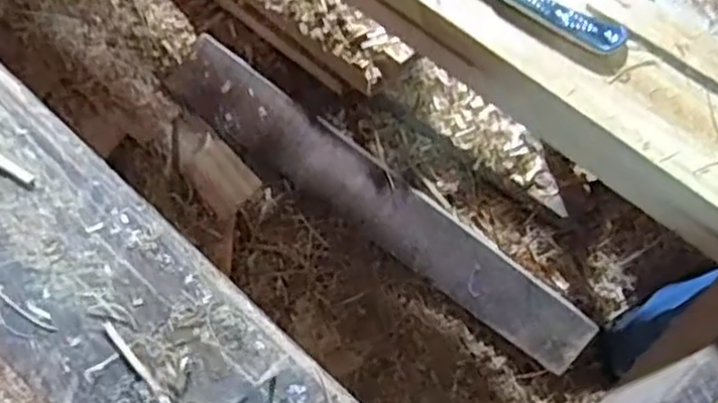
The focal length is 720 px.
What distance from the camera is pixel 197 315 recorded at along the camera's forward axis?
491mm

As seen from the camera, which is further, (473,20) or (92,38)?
(92,38)

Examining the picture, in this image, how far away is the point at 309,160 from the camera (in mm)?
898

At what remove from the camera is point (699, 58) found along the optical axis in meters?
0.50

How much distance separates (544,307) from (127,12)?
0.65m

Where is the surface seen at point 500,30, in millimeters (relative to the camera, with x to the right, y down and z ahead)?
(101, -122, 509)

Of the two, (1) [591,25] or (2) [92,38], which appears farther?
(2) [92,38]

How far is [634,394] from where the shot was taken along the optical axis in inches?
22.33

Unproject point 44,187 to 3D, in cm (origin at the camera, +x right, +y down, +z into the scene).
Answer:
(-22.4, -1.0, 51.9)

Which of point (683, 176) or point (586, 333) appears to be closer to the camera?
point (683, 176)

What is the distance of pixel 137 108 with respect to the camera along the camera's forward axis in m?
0.92

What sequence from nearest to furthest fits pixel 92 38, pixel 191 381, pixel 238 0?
pixel 191 381 < pixel 238 0 < pixel 92 38

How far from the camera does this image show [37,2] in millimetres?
966

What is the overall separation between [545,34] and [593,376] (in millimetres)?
605

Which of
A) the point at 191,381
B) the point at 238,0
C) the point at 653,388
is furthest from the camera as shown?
the point at 238,0

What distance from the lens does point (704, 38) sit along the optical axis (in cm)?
49.7

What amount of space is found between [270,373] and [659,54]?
1.149ft

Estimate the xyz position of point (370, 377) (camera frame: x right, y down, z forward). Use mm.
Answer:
(15, 221, 897)

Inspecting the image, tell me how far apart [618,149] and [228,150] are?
543mm

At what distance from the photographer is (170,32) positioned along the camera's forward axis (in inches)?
36.41

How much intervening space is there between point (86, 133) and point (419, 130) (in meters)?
0.43

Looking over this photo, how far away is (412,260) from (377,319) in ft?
0.29

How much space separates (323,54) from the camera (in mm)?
832
